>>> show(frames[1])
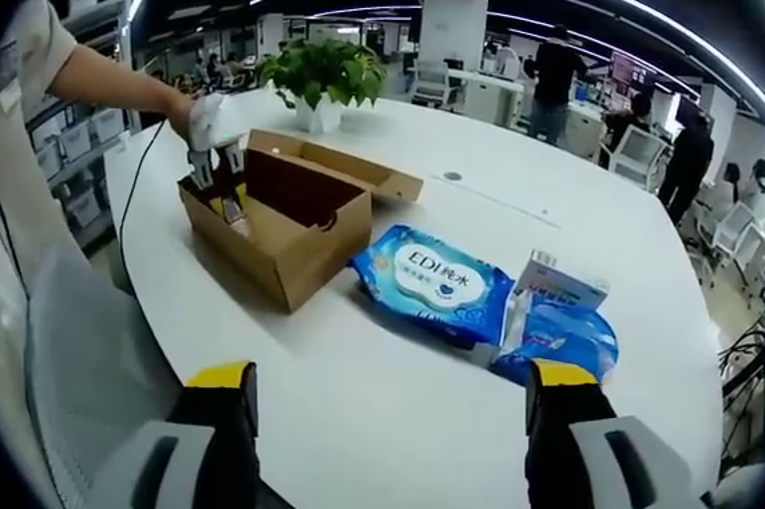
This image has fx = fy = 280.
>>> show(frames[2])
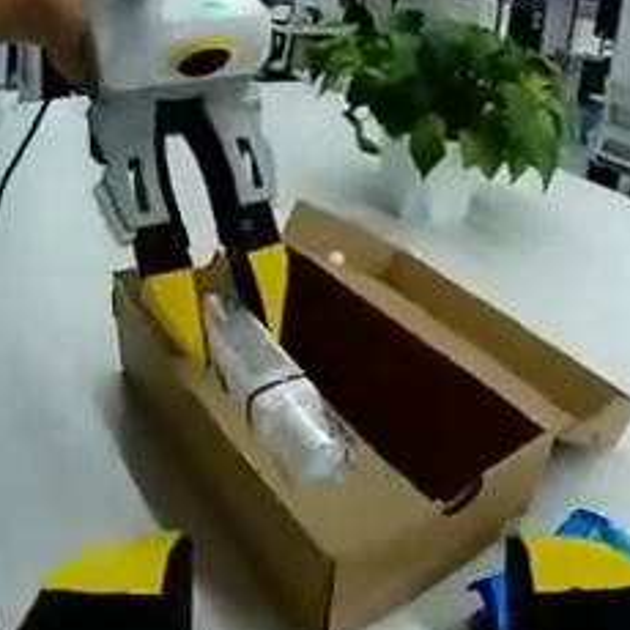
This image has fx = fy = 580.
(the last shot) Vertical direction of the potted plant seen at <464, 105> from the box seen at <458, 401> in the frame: up
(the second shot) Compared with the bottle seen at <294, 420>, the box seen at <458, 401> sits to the right in the photo.
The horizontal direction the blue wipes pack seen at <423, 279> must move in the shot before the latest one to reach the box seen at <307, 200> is left.
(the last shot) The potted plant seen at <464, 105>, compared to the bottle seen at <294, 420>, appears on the right side in the image.
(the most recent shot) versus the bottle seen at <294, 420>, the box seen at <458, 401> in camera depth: farther
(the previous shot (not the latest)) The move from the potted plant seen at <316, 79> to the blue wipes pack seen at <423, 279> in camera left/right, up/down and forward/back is 23.3 cm right, 47.4 cm down and 33.3 cm back.
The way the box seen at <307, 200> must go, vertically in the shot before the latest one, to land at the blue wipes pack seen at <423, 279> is down.
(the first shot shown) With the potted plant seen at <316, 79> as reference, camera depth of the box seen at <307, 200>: closer.
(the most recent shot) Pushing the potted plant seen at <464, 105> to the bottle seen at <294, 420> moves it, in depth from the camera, closer
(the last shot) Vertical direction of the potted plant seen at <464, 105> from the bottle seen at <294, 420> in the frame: up
